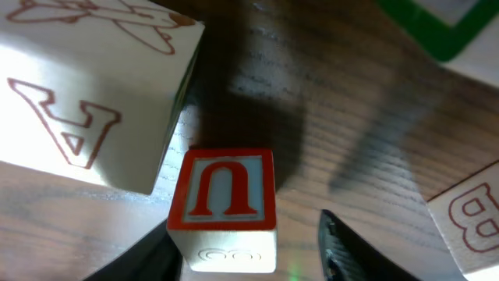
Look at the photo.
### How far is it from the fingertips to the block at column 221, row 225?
3.1 cm, roughly.

